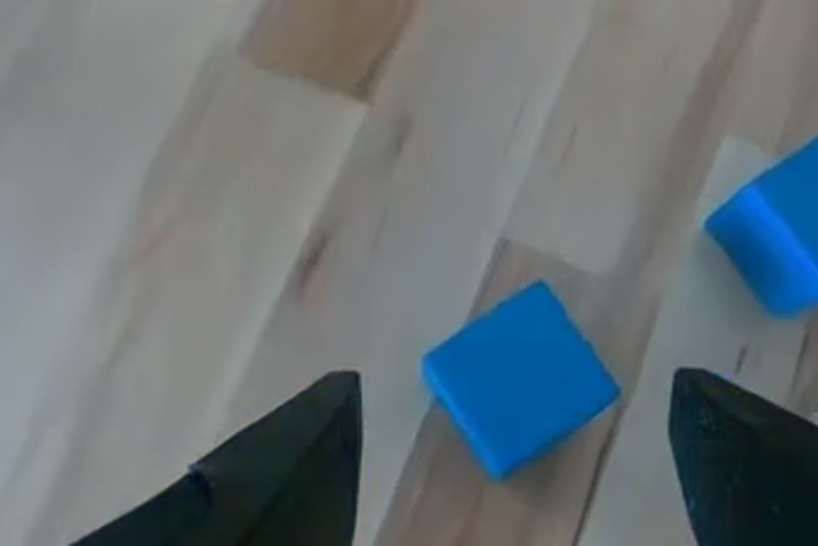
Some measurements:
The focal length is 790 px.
Can you confirm the jaws are lined up with the blue block at <523, 384> to within 0.04 meters? True or false?
true
how far in front of the tool tip is the blue block at <523, 384>, along the approach
Answer in meters.
0.046 meters
